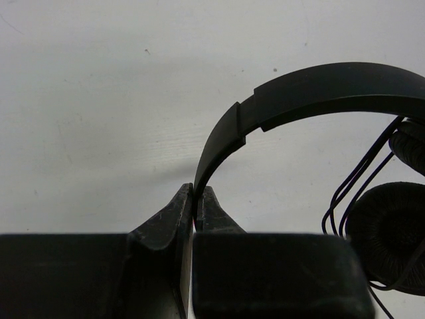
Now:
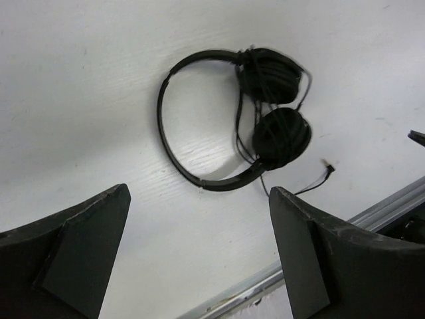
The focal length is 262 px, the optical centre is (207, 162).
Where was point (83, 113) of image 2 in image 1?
[140, 212]
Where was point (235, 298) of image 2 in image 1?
out of view
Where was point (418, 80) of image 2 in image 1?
out of view
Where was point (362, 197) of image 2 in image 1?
out of view
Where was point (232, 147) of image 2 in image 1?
hidden
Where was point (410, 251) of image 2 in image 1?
on the gripper
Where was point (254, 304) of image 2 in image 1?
out of view
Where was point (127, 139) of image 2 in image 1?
hidden
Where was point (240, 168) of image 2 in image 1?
hidden
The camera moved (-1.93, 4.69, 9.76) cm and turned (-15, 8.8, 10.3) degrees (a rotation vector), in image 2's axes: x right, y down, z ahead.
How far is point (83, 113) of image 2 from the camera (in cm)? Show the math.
Same point in image 1: (140, 212)
Lens distortion: small
Without the rotation = (140, 212) rotated by (15, -8.8, -10.3) degrees = (101, 159)
Parallax in y = 159 - 113 = 46 px
Pixels from centre = 159 - 162 = -3 px
Depth = (focal length · move down - pixels from centre · move ahead) / parallax = (262 · 4.69 - (-3) · 9.76) / 46 = (1228.78 - (-29.28)) / 46 = 1258.06 / 46 = 27.3 cm
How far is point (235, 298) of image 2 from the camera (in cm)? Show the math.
Same point in image 1: out of view, so can't triangulate
Depth ≈ 38.4 cm
